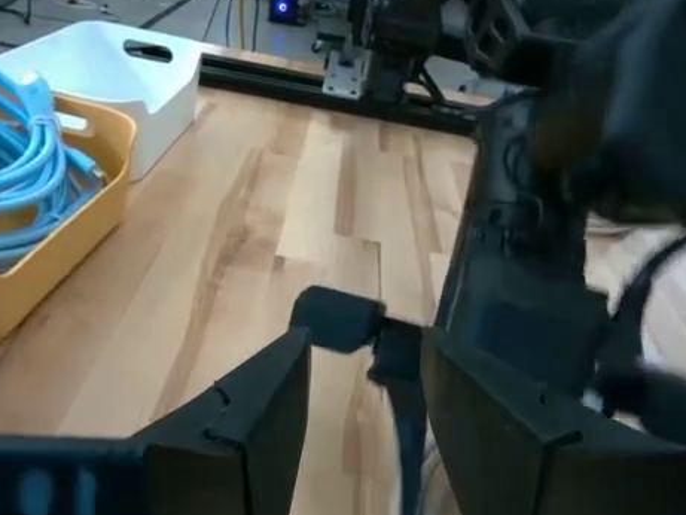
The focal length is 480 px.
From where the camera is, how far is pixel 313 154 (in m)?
0.573

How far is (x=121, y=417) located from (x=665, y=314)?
455 millimetres

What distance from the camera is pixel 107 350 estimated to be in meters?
0.300

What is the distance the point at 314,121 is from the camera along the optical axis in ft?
2.141

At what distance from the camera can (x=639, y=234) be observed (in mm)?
563

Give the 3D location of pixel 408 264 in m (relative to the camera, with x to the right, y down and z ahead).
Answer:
(0.057, 0.006, 0.436)

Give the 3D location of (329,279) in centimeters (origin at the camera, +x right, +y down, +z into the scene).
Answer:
(-1.2, 1.8, 39.8)

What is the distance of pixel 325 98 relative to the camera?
0.678 metres

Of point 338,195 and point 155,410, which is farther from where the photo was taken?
point 338,195

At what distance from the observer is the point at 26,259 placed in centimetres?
27.2

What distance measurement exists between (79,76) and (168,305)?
0.326 m

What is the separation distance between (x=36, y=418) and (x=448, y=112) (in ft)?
2.024

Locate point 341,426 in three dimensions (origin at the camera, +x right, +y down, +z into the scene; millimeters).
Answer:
(-2, 103, 292)

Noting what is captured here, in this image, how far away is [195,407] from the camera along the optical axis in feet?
0.222

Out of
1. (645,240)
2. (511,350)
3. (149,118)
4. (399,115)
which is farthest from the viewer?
(399,115)

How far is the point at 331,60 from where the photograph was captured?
721 millimetres

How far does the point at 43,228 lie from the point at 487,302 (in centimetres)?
29.5

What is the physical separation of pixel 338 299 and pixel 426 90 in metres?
0.527

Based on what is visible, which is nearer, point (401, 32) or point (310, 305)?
point (310, 305)

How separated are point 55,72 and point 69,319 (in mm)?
298

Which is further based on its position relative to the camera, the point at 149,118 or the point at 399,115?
the point at 399,115

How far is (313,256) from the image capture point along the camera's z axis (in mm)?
418

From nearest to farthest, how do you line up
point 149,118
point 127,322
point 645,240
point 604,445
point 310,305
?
point 604,445, point 310,305, point 127,322, point 149,118, point 645,240
